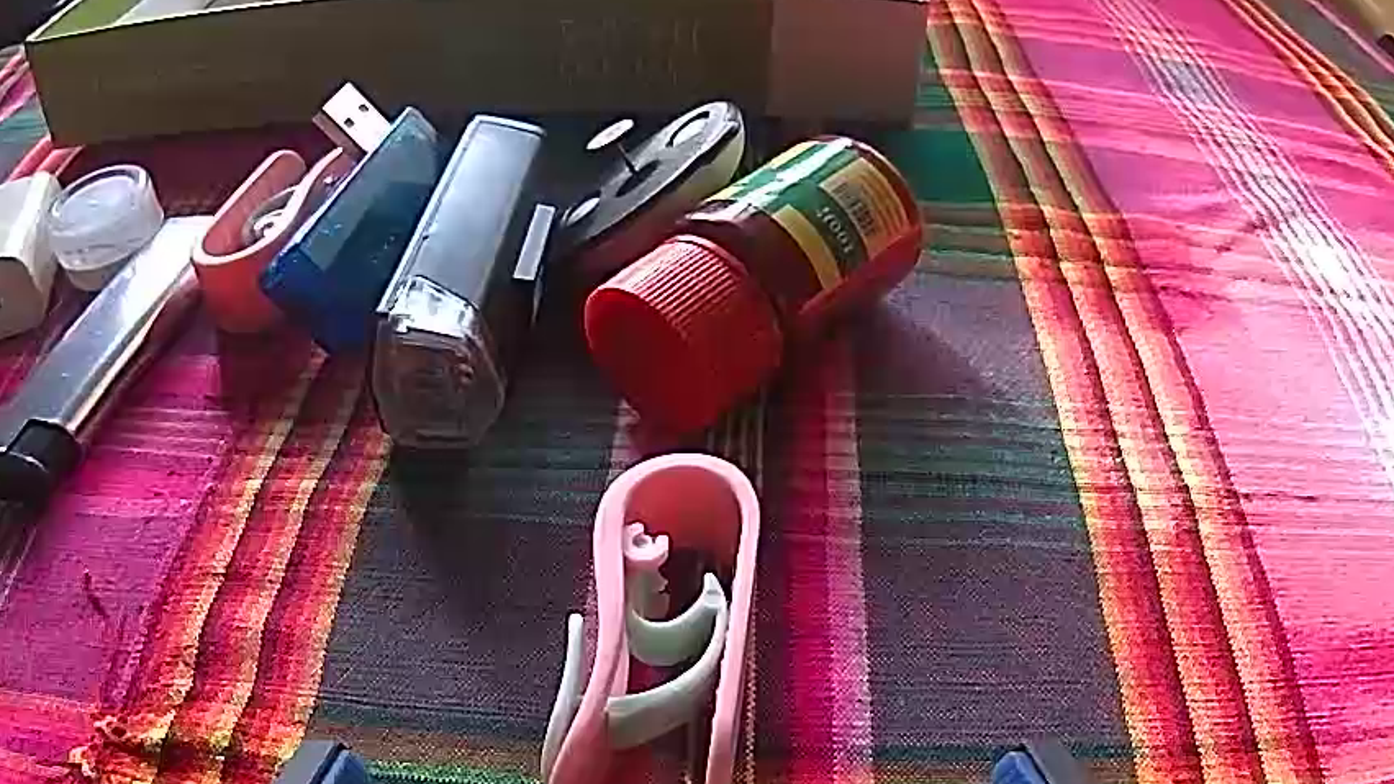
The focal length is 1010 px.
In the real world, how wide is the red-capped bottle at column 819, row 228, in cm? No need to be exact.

3 centimeters

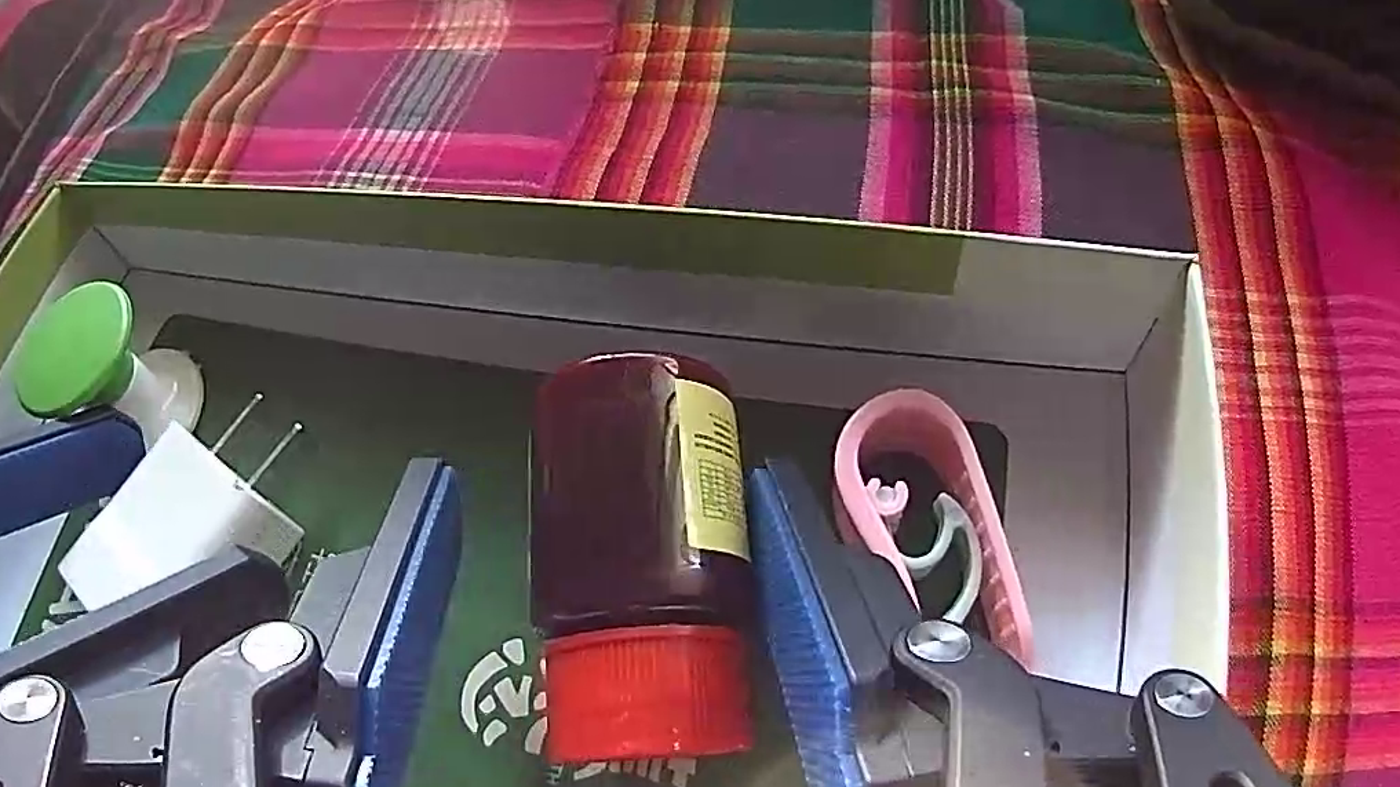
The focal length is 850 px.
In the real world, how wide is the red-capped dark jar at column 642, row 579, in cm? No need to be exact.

3 centimeters

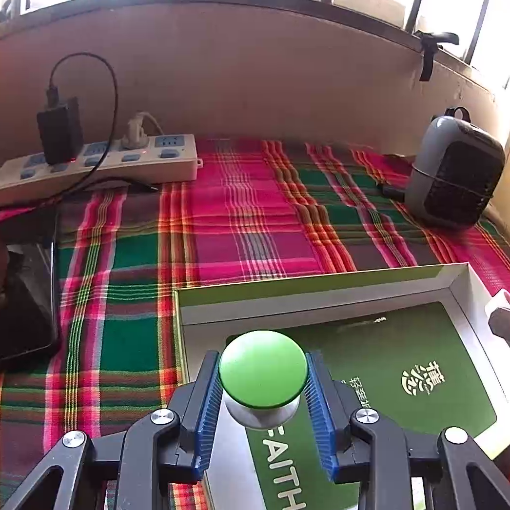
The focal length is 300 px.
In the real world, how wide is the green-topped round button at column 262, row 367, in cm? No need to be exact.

3 centimeters

